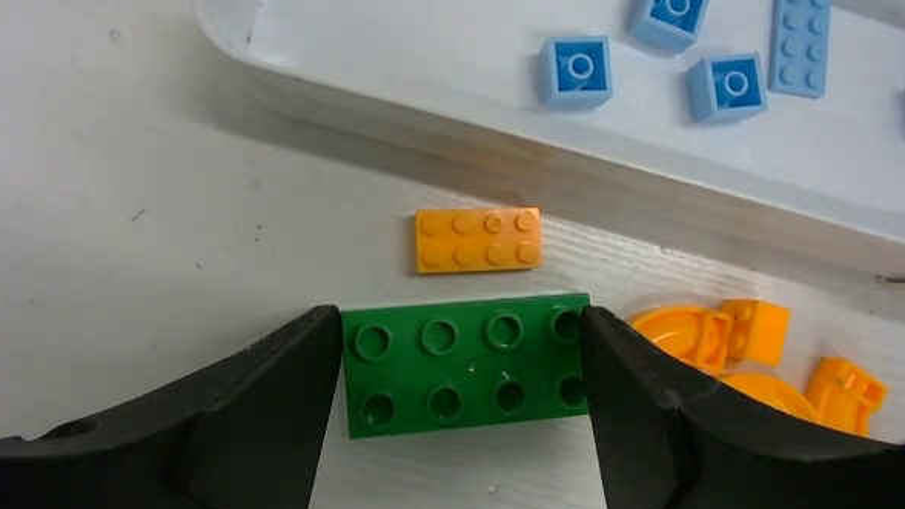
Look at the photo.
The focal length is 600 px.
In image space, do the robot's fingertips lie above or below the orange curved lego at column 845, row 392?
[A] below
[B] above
[B] above

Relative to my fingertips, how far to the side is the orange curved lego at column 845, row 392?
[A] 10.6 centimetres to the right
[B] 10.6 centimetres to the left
[A] 10.6 centimetres to the right

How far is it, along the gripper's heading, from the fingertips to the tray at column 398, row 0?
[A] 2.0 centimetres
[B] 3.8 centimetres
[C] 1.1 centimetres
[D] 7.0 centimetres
[D] 7.0 centimetres

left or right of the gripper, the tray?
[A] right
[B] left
[B] left

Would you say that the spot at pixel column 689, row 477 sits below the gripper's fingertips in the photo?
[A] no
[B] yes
[B] yes

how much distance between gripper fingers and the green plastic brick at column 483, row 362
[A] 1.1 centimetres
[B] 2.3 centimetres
[A] 1.1 centimetres

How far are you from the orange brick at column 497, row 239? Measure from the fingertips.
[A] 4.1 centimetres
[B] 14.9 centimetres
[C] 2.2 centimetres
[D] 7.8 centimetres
[C] 2.2 centimetres

